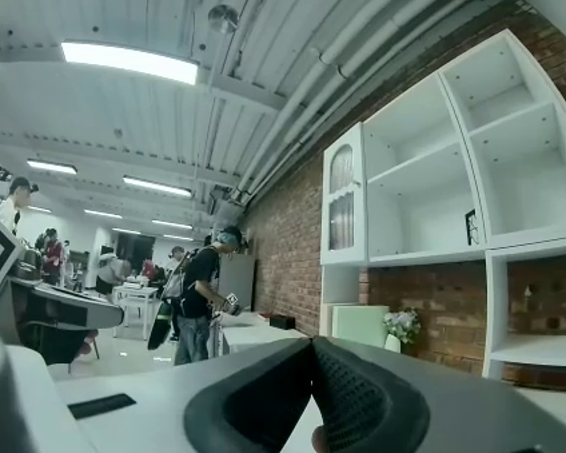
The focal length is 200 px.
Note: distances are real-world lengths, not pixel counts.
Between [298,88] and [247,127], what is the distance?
1.14m

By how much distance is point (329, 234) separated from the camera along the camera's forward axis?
3.079 ft

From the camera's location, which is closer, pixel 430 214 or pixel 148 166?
pixel 430 214

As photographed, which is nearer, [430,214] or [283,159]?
[430,214]

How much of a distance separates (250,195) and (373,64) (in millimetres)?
2531

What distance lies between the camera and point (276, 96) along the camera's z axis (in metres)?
1.83

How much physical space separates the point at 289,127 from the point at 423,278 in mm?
1759

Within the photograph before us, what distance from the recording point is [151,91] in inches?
71.54

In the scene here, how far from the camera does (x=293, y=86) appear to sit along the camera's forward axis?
171.8 centimetres

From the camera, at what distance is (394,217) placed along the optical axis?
81.2cm

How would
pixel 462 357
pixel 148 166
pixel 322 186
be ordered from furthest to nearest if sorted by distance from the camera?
pixel 148 166 → pixel 322 186 → pixel 462 357

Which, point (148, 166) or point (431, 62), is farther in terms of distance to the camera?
point (148, 166)

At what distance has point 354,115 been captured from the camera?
56.51 inches

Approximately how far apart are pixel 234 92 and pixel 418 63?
1477 mm

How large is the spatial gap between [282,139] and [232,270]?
1.80 metres

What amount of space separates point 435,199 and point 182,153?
329.3cm

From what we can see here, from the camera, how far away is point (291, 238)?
2064 millimetres

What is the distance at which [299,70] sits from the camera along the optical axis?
5.043 ft

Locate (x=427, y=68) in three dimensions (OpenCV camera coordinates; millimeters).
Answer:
(800, -943, 829)

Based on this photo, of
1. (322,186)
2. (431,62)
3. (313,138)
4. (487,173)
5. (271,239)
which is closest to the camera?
(487,173)

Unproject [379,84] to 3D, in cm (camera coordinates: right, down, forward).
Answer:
(66.7, -104.8, 120.7)

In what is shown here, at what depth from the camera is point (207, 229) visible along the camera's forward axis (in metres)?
4.73

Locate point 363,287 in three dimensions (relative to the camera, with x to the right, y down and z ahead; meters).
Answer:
(0.453, 0.351, 1.058)
